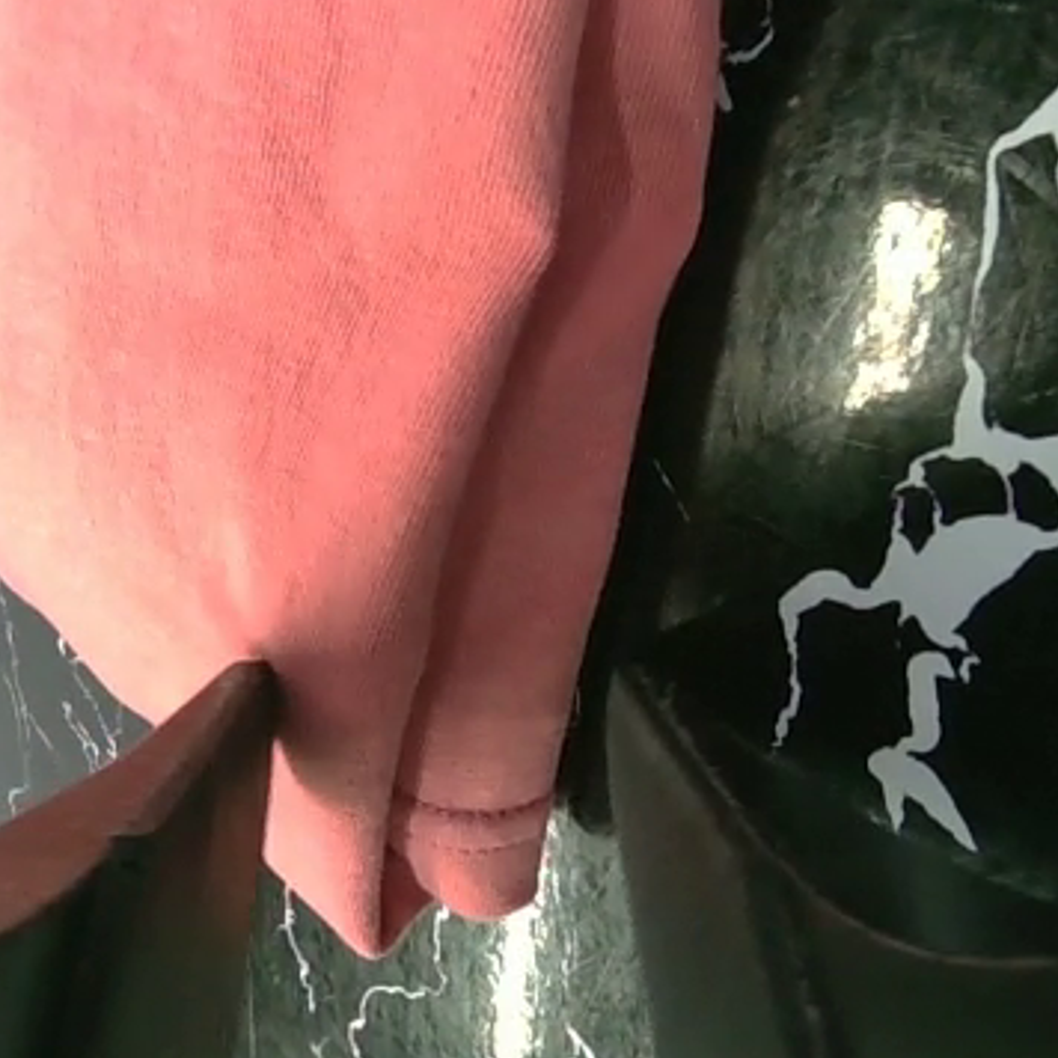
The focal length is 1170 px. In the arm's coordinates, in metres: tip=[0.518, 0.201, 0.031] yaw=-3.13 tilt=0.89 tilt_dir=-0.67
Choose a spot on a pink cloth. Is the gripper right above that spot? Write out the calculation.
Pink cloth: at (224, 167)
Going straight down, the gripper lands at: (437, 687)
Error right in the picture: about -0.010 m
Error up in the picture: about 0.064 m
Picture right, in the arm's axes = (cos(yaw), sin(yaw)) = (cos(-3.13), sin(-3.13)) = (-1.000, -0.012)
Picture up, in the arm's axes = (-sin(yaw), cos(yaw)) = (0.012, -1.000)
Move = error right * picture right + error up * picture up = -0.010 * (-1.000, -0.012) + 0.064 * (0.012, -1.000) = (0.011, -0.064) m
New position = tip + move = (0.518, 0.201) + (0.011, -0.064) = (0.529, 0.137) m
Distance to move = sqrt(0.011^2 + (-0.064)^2) = 0.065 m
Lined up (within 0.02 m)? 0.065 >= 0.02, so no
